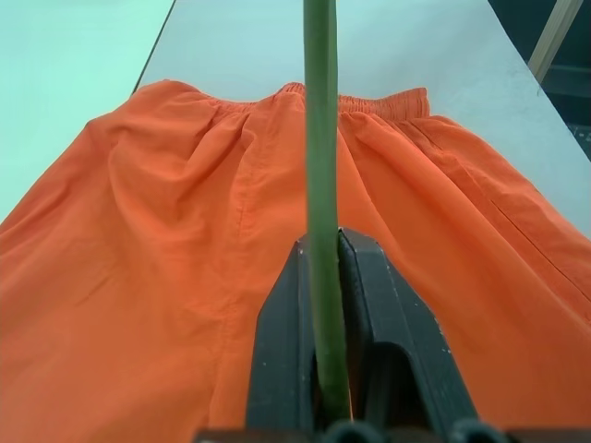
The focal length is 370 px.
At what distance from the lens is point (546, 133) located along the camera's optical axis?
11.77 inches

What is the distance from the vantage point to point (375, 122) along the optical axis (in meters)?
0.29

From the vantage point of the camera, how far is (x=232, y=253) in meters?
0.22

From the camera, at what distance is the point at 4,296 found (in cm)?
22.0

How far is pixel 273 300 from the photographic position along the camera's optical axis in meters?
0.07

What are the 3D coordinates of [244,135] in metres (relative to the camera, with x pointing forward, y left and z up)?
(0.294, 0.041, 0.070)

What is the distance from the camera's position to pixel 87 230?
0.815 feet

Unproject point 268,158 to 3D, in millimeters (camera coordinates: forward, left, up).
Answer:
(274, 20, 47)

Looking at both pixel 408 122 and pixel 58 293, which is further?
pixel 408 122

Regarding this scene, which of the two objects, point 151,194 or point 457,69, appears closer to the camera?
point 151,194

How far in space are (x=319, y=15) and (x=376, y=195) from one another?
0.20 meters

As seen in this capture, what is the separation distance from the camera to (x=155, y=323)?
20.2cm

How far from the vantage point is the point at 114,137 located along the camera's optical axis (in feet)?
0.97

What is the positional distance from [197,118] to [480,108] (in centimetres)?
25.3

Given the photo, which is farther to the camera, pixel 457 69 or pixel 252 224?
pixel 457 69

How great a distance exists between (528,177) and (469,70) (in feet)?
0.48

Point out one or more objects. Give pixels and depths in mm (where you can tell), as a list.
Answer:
- wire (321,184)
- shorts (167,258): 225 mm

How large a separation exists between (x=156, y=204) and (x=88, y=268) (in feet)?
0.20
